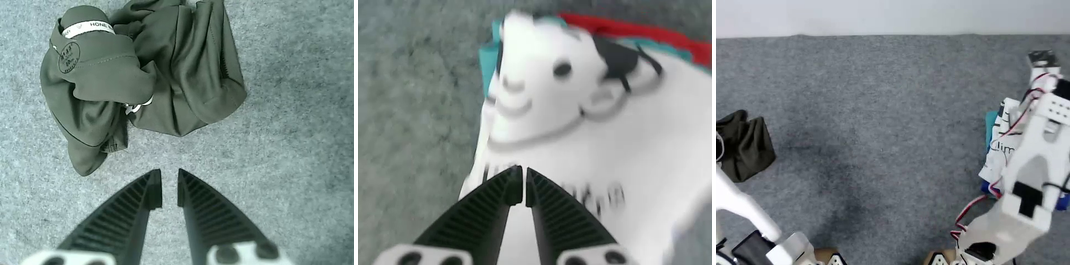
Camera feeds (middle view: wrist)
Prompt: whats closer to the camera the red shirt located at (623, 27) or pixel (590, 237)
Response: Pixel (590, 237).

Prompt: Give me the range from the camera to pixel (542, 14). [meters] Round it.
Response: Maybe 0.19 m.

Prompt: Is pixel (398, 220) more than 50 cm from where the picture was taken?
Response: Nope

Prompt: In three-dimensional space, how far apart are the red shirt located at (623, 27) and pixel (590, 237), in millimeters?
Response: They're about 169 mm apart.

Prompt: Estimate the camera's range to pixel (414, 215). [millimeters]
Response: 225 mm, roughly.

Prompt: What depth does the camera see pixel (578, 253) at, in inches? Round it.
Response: 3 in.

